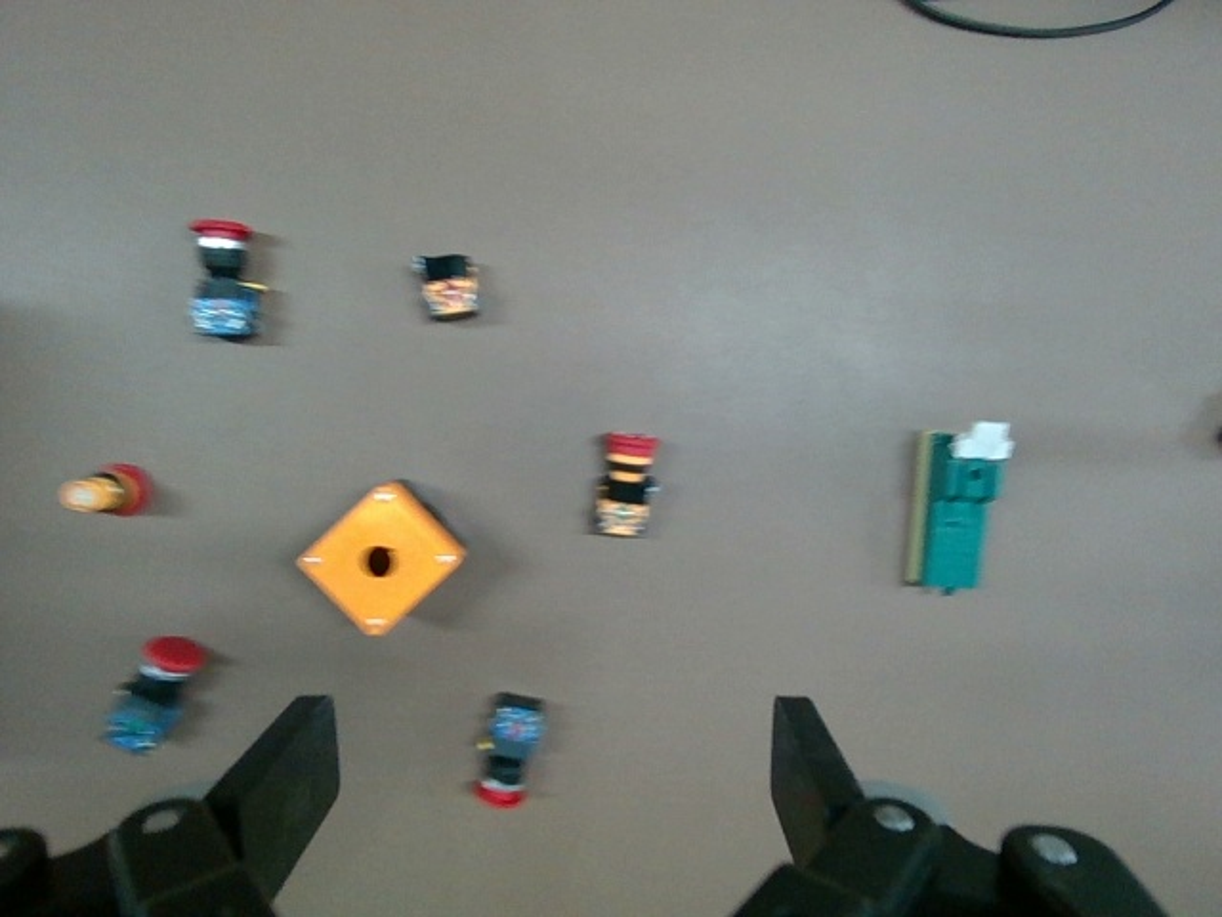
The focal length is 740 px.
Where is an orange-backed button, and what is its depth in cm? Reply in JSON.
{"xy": [388, 553], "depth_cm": 50.5}
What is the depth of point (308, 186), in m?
0.533
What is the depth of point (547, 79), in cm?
54.0
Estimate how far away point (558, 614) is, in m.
0.572
